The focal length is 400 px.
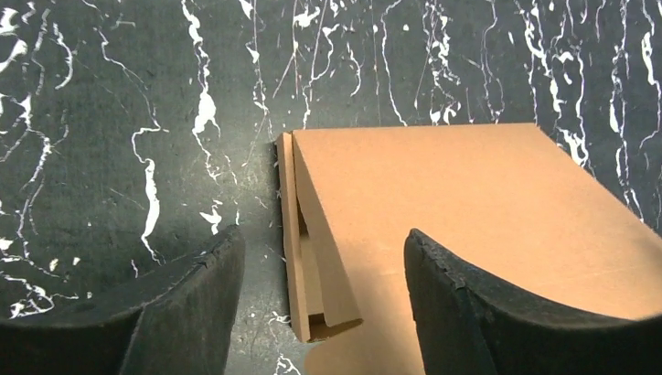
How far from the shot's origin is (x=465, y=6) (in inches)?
12.98

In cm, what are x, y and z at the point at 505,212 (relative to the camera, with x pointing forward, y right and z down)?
(22.0, 9.7, 1.4)

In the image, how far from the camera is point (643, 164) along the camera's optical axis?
381 mm

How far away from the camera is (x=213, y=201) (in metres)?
0.259

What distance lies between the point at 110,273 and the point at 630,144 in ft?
1.494

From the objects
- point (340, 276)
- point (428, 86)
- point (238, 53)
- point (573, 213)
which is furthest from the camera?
point (428, 86)

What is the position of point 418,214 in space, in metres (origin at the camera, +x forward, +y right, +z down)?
(0.206, 0.045, 0.014)

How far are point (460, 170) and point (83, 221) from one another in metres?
0.231

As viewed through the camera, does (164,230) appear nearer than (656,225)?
Yes

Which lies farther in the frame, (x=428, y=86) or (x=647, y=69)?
(x=647, y=69)

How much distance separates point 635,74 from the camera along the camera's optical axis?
385 mm

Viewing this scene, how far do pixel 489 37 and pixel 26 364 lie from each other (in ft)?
1.204

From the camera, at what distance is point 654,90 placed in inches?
15.44

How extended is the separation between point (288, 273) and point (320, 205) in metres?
0.081

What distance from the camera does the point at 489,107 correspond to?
330 mm

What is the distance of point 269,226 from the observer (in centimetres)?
26.9

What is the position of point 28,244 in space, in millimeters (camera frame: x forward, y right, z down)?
(227, -176, 33)

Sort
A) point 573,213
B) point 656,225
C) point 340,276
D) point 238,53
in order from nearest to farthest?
point 340,276
point 573,213
point 238,53
point 656,225

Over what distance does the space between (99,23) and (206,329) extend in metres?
0.229

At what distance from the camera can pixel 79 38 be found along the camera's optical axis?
0.790 ft

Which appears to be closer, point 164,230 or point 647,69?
point 164,230

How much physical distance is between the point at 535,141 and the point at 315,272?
183 mm

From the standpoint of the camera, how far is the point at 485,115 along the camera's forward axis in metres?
0.329
